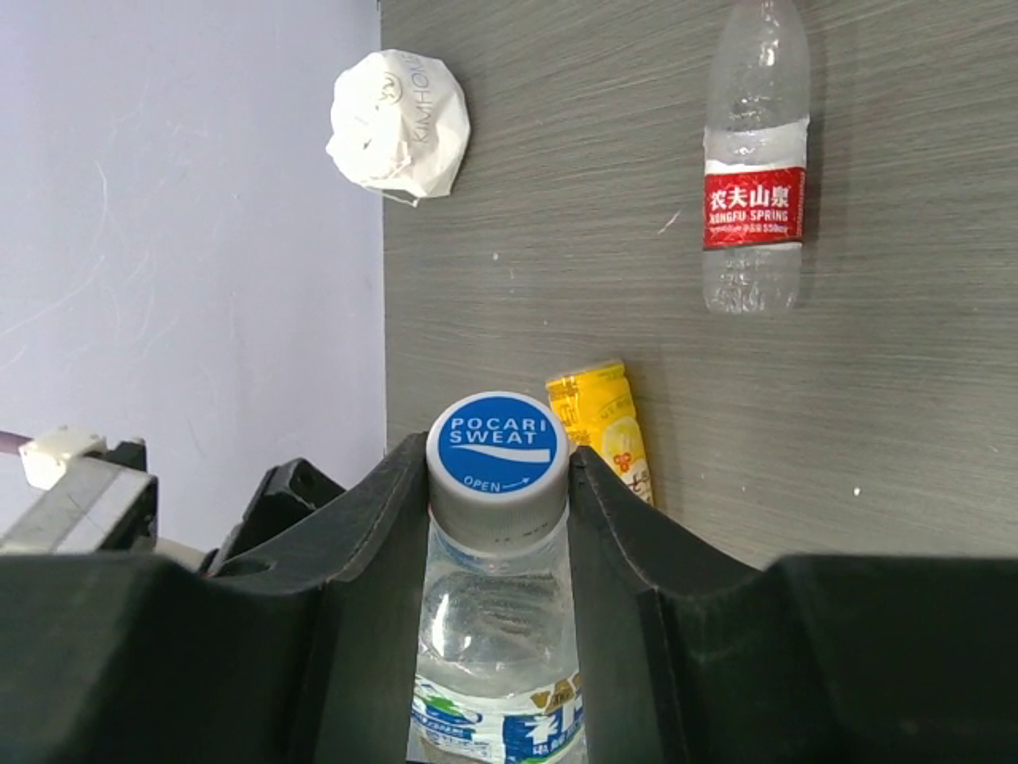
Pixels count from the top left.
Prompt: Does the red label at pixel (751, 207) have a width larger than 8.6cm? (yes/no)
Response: No

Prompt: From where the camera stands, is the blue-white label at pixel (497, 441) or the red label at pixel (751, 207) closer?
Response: The blue-white label

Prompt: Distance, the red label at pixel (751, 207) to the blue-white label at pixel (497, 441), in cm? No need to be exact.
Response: 32cm

